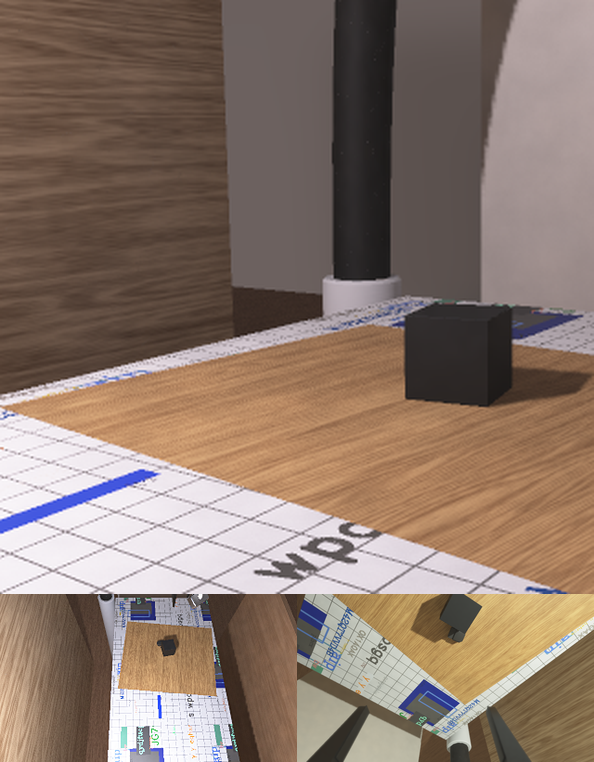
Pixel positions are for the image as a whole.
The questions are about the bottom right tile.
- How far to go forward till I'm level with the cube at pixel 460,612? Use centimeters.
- Still 22.6 centimeters.
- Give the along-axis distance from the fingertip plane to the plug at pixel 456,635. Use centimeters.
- It's 26.4 centimeters.
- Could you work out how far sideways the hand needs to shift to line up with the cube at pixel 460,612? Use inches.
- That's 1.5 inches right.
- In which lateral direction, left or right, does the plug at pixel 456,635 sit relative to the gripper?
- Right, as far as I can tell.
